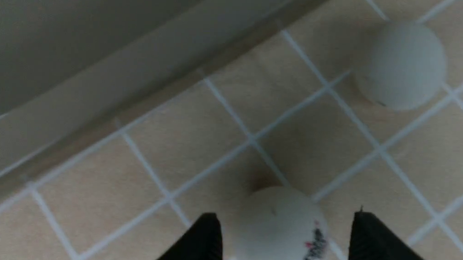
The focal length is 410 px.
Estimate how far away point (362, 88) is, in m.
0.185
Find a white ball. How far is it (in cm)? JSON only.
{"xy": [281, 229], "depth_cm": 15.5}
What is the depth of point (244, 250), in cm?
15.6
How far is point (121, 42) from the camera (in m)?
0.209
